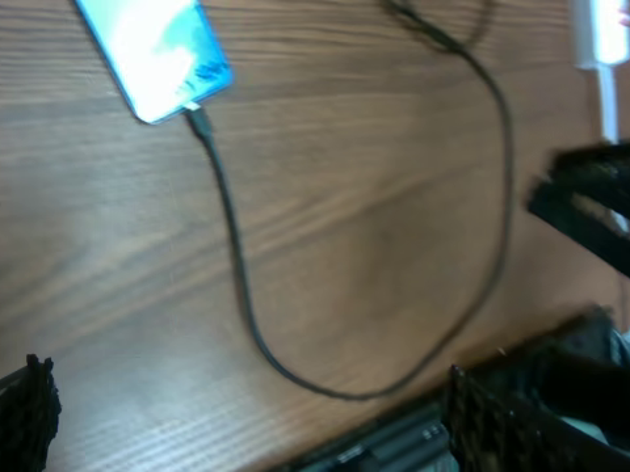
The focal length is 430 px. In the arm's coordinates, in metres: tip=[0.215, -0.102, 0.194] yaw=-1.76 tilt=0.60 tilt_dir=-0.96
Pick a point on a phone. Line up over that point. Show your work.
Phone: at (155, 37)
Where the gripper would land: (119, 275)
Gap right in the picture: about 0.022 m
Gap up in the picture: about 0.158 m
Picture right, in the arm's axes = (cos(yaw), sin(yaw)) = (cos(-1.76), sin(-1.76)) = (-0.188, -0.982)
Picture up, in the arm's axes = (-sin(yaw), cos(yaw)) = (0.982, -0.188)
Move = gap right * picture right + gap up * picture up = 0.022 * (-0.188, -0.982) + 0.158 * (0.982, -0.188) = (0.151, -0.051) m
New position = tip + move = (0.215, -0.102) + (0.151, -0.051) = (0.366, -0.153) m
Length of the move = sqrt(0.151^2 + (-0.051)^2) = 0.159 m
Already lined up (within 0.02 m)? 0.159 >= 0.02, so no
